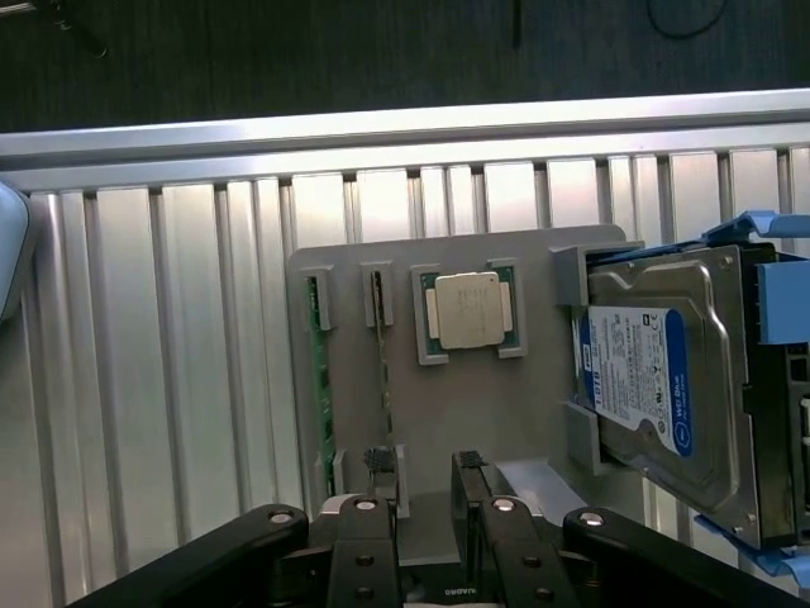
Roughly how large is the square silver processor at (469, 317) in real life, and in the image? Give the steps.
True size ~ 4.4 cm
Opposite edges: (467, 273), (472, 348)
Size in the image = sqrt((472 - 467)**2 + (348 - 273)**2) = 75 px
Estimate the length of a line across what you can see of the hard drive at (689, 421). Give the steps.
True size ~ 10.0 cm
Opposite edges: (670, 253), (700, 512)
Size in the image = sqrt((700 - 670)**2 + (512 - 253)**2) = 261 px
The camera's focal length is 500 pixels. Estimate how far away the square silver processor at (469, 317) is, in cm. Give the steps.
Distance from the camera = focal length * true size / size in the image = 500 * 4.4 / 75 = 29.3 cm
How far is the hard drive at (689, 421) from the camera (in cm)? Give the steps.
Distance from the camera = focal length * true size / size in the image = 500 * 10.0 / 261 = 19.2 cm
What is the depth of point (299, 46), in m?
1.157
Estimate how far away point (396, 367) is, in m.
0.303
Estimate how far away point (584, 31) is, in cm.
119.1
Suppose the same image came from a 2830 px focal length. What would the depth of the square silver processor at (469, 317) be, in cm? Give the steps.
Distance from the camera = focal length * true size / size in the image = 2830 * 4.4 / 75 = 166.0 cm
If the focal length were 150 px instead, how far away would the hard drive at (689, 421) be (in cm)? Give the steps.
Distance from the camera = focal length * true size / size in the image = 150 * 10.0 / 261 = 5.7 cm
